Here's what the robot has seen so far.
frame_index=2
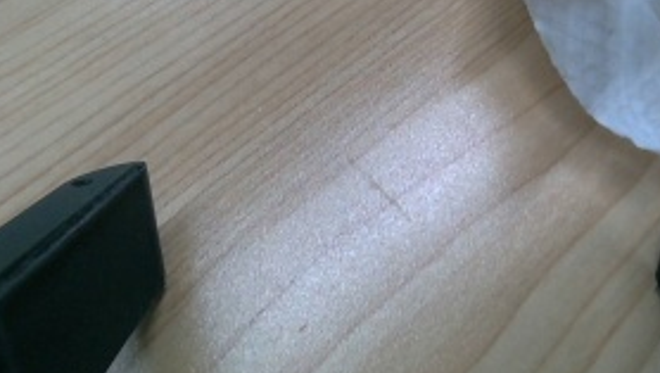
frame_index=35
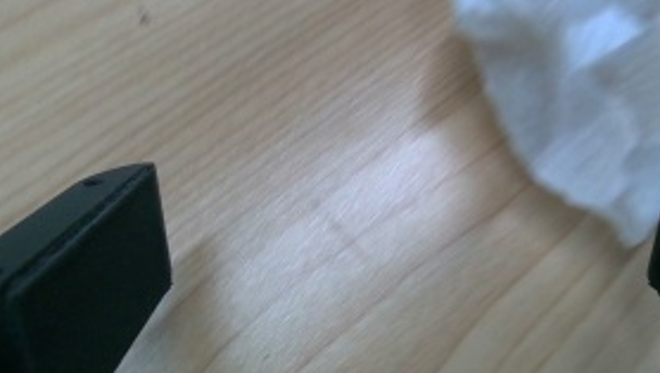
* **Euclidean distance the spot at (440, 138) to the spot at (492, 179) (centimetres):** 1.6
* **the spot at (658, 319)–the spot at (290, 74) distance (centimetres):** 10.1
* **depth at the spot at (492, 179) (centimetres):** 11.7
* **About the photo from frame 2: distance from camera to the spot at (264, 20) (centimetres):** 12.1
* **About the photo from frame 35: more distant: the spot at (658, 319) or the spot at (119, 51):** spot at (119, 51)
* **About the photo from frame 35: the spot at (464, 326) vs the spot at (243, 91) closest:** spot at (464, 326)
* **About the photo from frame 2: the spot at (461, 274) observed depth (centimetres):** 9.4
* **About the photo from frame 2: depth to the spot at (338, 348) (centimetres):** 9.0
